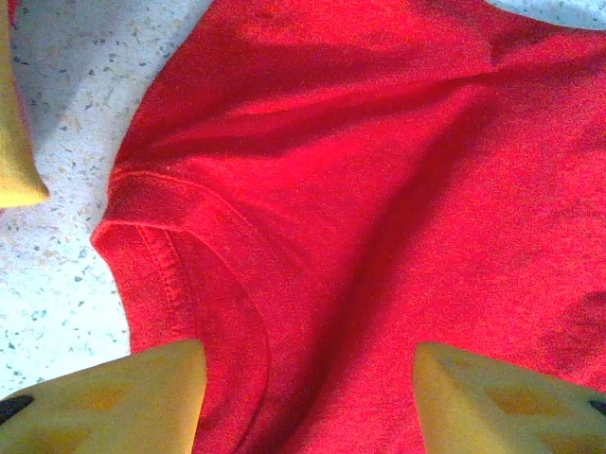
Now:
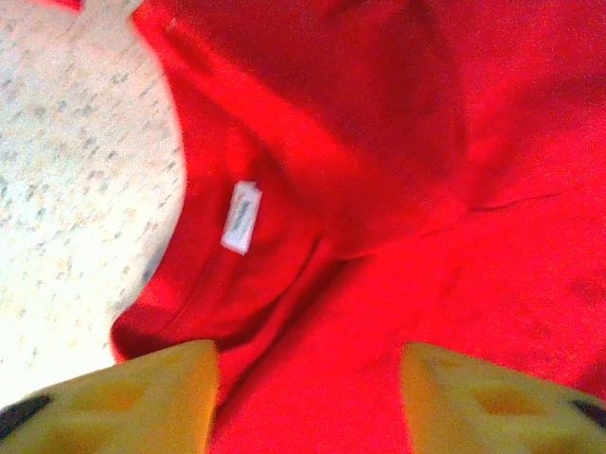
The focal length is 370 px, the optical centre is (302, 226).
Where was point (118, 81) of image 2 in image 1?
[38, 317]
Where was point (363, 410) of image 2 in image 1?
out of view
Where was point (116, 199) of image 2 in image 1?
hidden
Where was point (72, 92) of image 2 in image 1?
out of view
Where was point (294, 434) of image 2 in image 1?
out of view
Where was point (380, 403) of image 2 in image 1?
out of view
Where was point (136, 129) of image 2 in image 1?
[61, 354]
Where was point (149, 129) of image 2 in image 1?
[72, 352]
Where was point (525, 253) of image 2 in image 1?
hidden
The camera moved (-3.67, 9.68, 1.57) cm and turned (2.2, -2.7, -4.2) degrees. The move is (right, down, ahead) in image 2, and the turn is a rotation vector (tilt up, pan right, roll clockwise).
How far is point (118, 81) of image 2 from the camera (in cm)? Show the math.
In image 1: (38, 317)
Lens distortion: small
Corrected for the turn = (38, 317) rotated by (-2.2, 2.7, 4.2) degrees = (55, 310)
Disparity in y = 310 − 81 = 229 px
Pixels from centre = 310 − 226 = 84 px
Depth = (focal length × move down − pixels from centre × move ahead) / disparity = (370 × 9.68 − 84 × 1.57) / 229 = (3581.6 − 131.88) / 229 = 3449.72 / 229 = 15.1 cm
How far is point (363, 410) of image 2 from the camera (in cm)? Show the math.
In image 1: out of view, so can't triangulate
Depth ≈ 16.7 cm
